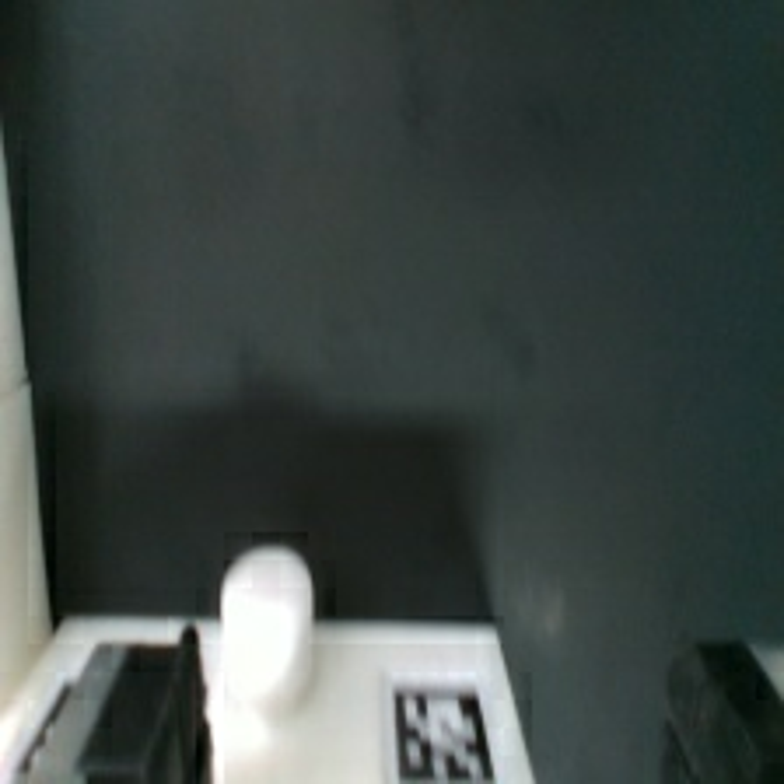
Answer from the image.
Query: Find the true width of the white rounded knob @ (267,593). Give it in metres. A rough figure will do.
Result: 0.02 metres
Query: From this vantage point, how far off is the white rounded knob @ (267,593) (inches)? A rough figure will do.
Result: 5 inches
